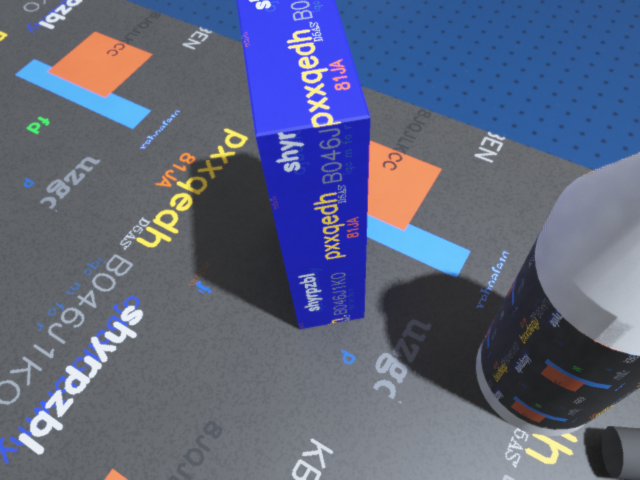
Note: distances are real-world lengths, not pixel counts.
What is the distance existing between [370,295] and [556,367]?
0.137 m

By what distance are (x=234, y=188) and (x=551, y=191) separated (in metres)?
0.223

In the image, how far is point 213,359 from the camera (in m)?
0.324

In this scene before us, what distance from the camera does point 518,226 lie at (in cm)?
36.1

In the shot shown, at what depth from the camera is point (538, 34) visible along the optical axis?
1.474 m

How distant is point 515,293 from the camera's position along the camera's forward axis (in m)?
0.235

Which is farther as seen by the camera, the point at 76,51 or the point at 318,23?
the point at 76,51

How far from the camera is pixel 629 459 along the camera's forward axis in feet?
0.852

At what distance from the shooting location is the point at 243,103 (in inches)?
17.24

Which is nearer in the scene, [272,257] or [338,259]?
[338,259]

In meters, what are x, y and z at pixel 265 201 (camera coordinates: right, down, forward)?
(-0.039, -0.027, 0.384)

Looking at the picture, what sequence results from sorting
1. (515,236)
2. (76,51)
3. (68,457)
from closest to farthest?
(68,457) → (515,236) → (76,51)

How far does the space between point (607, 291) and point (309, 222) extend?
0.385 feet

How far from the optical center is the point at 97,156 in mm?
416

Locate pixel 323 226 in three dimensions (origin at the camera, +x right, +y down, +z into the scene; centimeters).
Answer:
(0.2, -0.6, 24.0)

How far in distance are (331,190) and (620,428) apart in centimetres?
19.2

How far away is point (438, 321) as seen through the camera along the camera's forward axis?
329 mm
